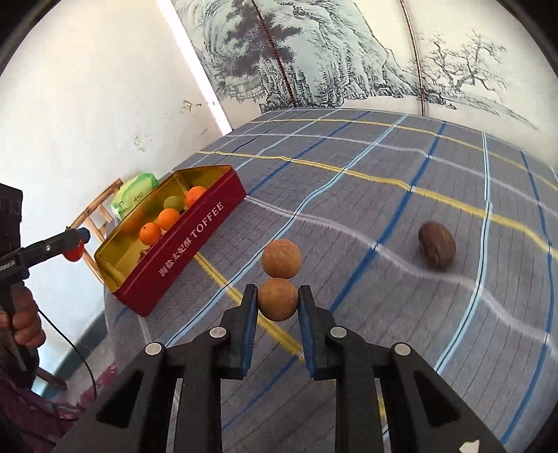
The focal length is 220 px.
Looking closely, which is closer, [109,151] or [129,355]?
[129,355]

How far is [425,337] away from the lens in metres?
0.112

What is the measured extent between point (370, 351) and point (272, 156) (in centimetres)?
38.9

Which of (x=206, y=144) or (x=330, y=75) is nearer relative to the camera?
(x=330, y=75)

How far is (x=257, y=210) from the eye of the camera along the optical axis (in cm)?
28.4

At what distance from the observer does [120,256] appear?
0.314 meters

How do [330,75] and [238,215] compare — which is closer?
[238,215]

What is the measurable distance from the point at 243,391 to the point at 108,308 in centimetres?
26.5

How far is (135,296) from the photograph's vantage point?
19.4 centimetres

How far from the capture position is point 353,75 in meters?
0.513

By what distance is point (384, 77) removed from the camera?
456 mm

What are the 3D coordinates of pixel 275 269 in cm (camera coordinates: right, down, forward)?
(-0.1, 1.8, 11.9)

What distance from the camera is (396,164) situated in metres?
0.268

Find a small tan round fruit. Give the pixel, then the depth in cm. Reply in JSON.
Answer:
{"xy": [278, 299], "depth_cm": 10.6}

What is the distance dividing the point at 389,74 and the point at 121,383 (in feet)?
2.515

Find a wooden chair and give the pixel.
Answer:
(90, 210)

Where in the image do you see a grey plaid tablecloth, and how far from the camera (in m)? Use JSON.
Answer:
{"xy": [384, 181], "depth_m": 0.247}

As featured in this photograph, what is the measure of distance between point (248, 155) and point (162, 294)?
33.6cm

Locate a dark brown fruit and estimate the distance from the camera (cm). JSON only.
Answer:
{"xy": [437, 245], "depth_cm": 13.7}

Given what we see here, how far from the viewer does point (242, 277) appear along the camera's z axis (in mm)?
211

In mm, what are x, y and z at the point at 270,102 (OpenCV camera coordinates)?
(-34, -591, 806)
